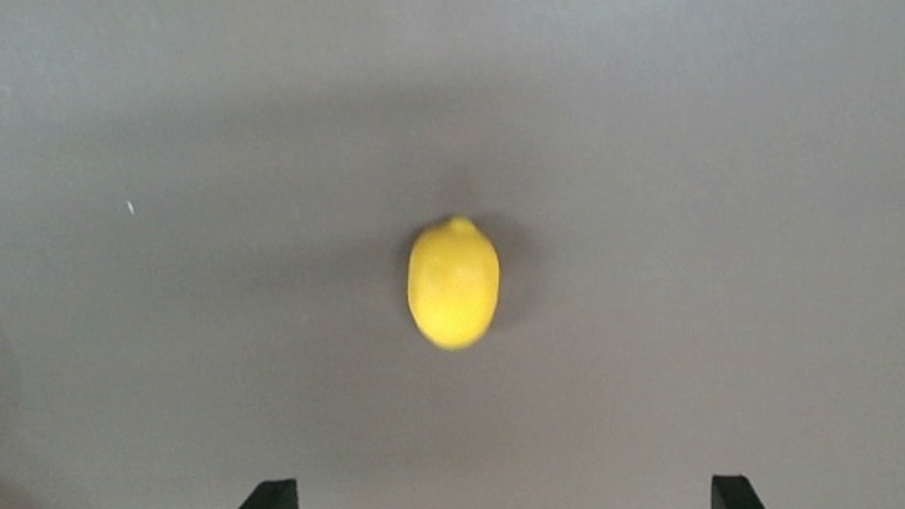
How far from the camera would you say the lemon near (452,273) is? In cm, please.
I'd say 46.2 centimeters.
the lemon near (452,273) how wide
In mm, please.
Close to 61 millimeters.
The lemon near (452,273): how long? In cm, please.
It measures roughly 9.1 centimeters.
